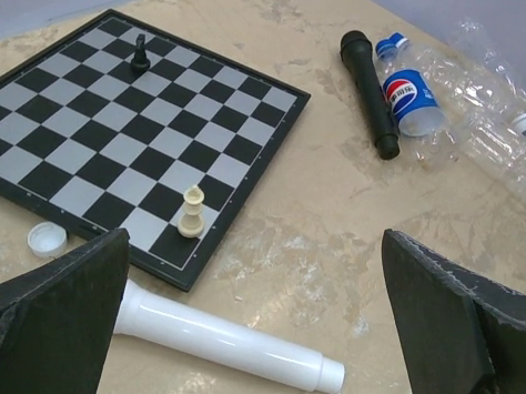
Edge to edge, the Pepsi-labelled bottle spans 5.5 centimetres.
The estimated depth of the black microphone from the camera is 64.0 centimetres.
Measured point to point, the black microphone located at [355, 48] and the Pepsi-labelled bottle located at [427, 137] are 17.8 centimetres apart.
